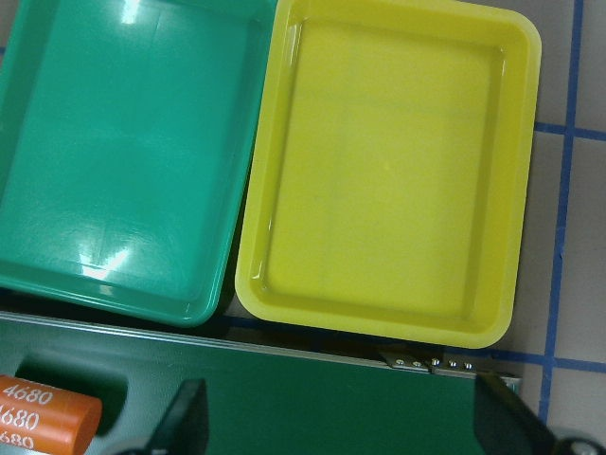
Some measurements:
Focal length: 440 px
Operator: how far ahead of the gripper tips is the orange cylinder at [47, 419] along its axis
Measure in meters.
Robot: It's 0.167 m.
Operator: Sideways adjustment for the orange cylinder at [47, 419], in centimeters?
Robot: Roughly 21.2 cm to the left.
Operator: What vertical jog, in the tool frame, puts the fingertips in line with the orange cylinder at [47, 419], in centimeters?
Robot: The gripper should go 11.0 cm down.
